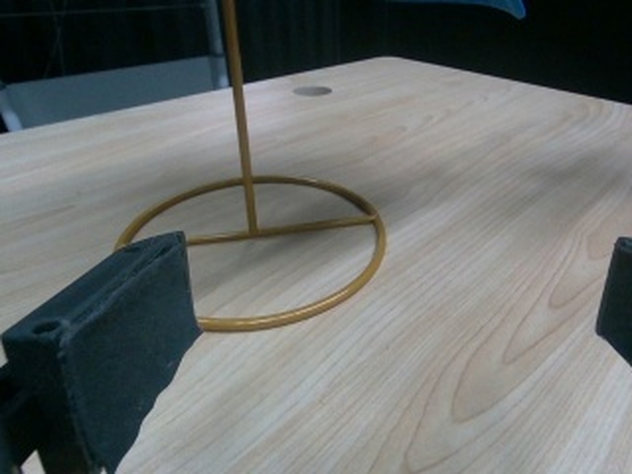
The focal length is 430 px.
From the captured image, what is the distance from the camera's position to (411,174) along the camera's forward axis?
0.340 m

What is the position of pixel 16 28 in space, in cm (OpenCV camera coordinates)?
(-104.4, -73.3, 160.4)

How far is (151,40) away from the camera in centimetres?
193.9

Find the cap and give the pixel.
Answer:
(508, 4)

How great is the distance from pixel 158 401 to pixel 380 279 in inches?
4.72

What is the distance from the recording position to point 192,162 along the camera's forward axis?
0.369m

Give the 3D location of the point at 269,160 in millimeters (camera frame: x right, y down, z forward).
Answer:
(-38, -64, 368)

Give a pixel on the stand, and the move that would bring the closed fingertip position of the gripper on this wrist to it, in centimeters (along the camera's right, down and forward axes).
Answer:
[251,216], offset (-5.8, -2.0, 14.8)

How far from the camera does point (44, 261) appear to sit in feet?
0.842

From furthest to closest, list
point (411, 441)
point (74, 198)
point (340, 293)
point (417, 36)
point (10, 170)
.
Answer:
point (417, 36) → point (10, 170) → point (74, 198) → point (340, 293) → point (411, 441)

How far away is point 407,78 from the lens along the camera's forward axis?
2.002 ft

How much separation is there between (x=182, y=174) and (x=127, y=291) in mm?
293

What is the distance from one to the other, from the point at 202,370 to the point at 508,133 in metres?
0.371

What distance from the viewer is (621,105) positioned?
1.618 feet

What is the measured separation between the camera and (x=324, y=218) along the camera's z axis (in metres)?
0.285

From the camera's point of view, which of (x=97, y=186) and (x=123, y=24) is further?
(x=123, y=24)

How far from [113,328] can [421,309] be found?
0.166 metres

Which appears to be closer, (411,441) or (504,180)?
(411,441)

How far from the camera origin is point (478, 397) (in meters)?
0.165
